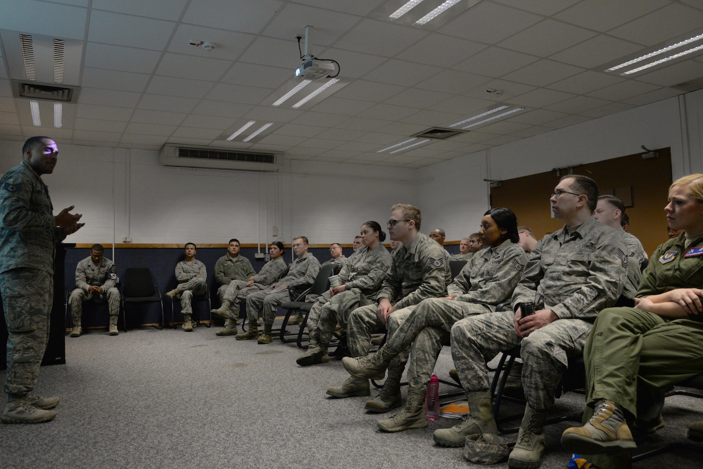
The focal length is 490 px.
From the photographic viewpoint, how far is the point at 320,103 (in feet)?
20.0

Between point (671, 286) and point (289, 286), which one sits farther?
point (289, 286)

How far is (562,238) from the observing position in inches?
95.8

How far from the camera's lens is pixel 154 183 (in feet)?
26.9

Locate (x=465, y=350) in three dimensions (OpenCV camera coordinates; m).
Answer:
(0.53, 0.54, 2.26)

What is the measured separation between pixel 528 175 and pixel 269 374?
5802 millimetres

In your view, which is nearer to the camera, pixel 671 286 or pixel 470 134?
pixel 671 286

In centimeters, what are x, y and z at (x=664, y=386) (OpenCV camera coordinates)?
(111, 54, 174)

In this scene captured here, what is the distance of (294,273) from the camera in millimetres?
6053

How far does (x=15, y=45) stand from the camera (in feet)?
14.0

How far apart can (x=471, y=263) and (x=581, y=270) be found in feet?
2.75

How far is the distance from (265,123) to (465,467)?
19.1 ft

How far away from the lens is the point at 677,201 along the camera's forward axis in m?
2.00

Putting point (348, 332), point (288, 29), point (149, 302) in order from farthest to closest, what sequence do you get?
1. point (149, 302)
2. point (288, 29)
3. point (348, 332)

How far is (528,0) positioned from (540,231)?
4.58 meters

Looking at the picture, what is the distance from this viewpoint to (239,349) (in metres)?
5.06

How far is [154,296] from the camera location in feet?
23.9

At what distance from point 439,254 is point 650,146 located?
4.69 metres

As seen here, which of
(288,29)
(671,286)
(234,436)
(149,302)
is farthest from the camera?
(149,302)

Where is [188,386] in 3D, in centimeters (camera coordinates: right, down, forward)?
(-116, 108, 344)

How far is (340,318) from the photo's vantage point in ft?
13.4

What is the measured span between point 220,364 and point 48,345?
1.55 meters

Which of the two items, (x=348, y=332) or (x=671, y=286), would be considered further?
(x=348, y=332)
